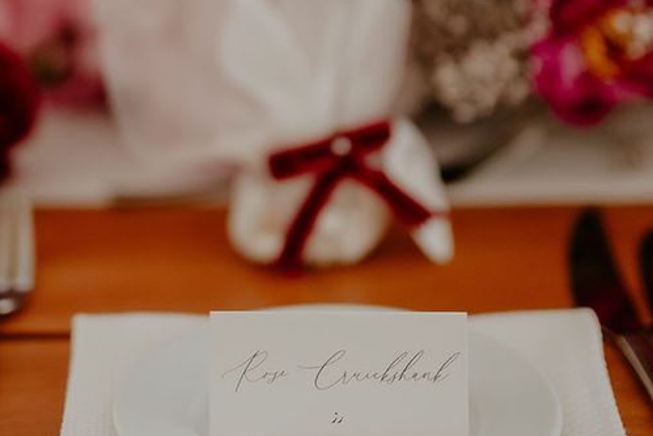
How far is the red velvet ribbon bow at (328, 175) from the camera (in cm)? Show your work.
Edges: (275, 264), (432, 211)
Actual size ≈ 12.0 cm
Apparent size = √((432 − 275)² + (264 − 211)²) = 166 px
Focal length ≈ 1230 px
Distance from the camera = focal length × actual size ÷ apparent size = 1230 × 12.0 ÷ 166 = 88.9 cm
